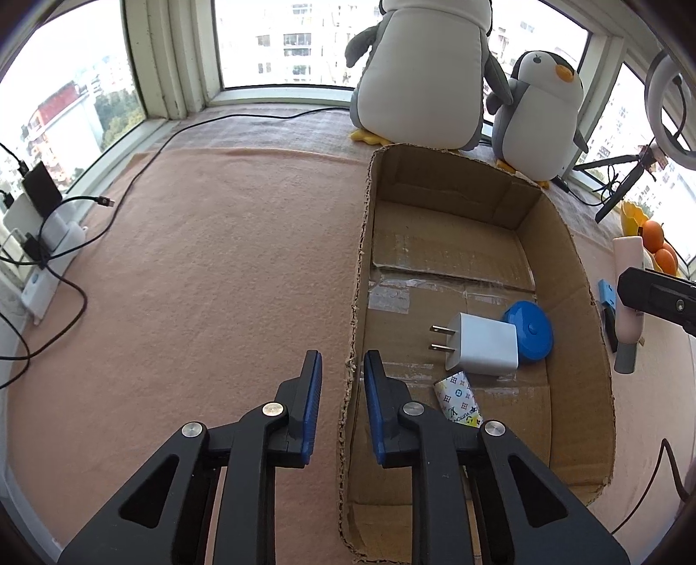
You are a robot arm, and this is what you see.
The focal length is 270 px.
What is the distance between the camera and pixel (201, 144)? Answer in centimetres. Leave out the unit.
30.3
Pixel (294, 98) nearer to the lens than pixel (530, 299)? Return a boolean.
false
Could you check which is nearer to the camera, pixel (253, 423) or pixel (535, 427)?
pixel (253, 423)
